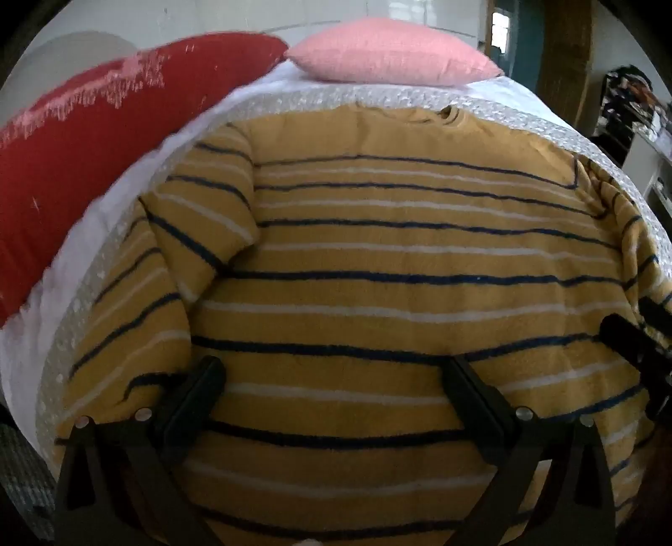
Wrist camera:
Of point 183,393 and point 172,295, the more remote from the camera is point 172,295.
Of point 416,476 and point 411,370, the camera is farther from point 411,370.
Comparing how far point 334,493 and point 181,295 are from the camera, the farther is point 181,295.
